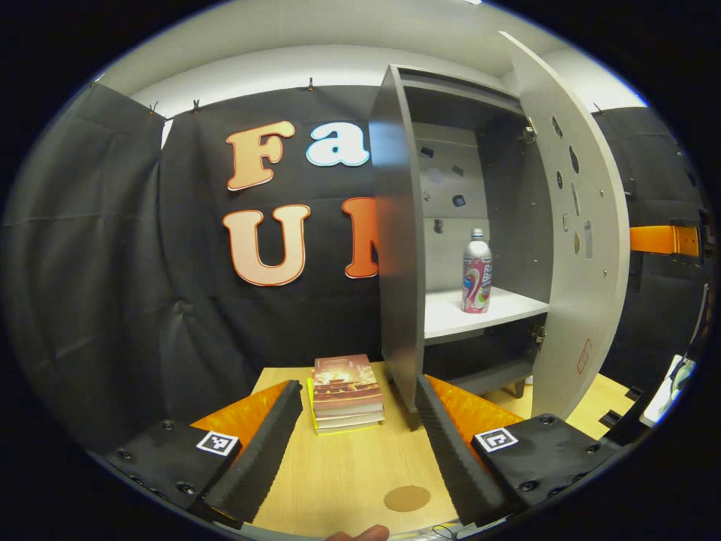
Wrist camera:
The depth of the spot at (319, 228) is 0.27 m.
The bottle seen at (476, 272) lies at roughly 0.14 m from the camera.
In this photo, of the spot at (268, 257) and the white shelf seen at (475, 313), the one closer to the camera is the white shelf seen at (475, 313).
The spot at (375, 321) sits 0.29 m from the camera.
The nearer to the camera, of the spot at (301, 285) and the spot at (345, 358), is the spot at (345, 358).
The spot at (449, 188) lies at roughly 0.22 m from the camera.
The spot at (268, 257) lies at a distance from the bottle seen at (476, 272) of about 0.22 m.
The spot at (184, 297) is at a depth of 0.25 m.
